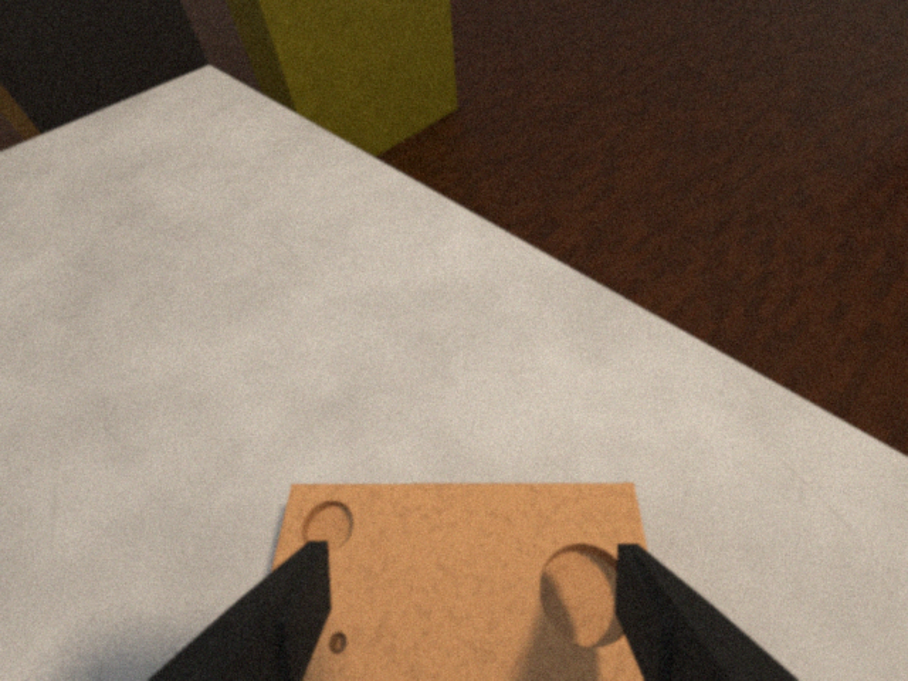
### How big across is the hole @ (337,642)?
5 mm

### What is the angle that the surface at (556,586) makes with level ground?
0 degrees

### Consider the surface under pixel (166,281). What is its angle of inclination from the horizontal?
0 degrees

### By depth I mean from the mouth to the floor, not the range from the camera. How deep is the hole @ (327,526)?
5 mm

